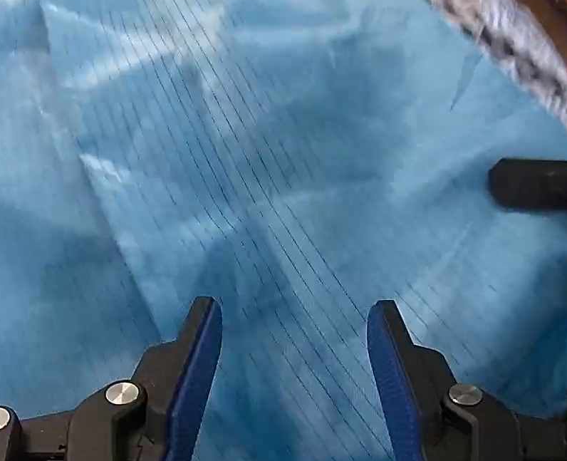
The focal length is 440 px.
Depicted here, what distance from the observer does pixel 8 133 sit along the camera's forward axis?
15.8 centimetres

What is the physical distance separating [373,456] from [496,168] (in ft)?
0.44

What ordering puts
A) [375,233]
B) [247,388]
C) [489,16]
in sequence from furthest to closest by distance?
[489,16], [375,233], [247,388]

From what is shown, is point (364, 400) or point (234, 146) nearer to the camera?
point (364, 400)

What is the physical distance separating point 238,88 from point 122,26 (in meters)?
0.07

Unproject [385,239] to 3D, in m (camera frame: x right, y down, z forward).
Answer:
(0.042, 0.004, 0.180)

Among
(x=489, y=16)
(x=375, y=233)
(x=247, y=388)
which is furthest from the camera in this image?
(x=489, y=16)

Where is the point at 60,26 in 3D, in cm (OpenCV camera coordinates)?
(-11.2, -10.0, 18.3)

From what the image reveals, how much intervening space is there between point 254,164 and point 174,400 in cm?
12.0

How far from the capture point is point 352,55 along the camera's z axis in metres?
0.22

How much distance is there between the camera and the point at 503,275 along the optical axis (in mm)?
171

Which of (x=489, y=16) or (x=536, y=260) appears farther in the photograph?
(x=489, y=16)

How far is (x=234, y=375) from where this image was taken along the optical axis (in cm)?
14.9

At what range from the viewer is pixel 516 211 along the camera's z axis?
0.18m

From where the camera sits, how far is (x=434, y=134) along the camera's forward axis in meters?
0.21

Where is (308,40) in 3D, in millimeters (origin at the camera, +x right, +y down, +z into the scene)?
(13, -101, 220)

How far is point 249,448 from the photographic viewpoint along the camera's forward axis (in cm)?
14.3

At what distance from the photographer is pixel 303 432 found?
0.14 metres

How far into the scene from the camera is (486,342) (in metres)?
0.16

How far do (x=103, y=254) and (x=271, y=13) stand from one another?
0.16 metres

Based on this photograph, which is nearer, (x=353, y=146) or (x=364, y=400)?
(x=364, y=400)

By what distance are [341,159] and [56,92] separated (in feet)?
0.44
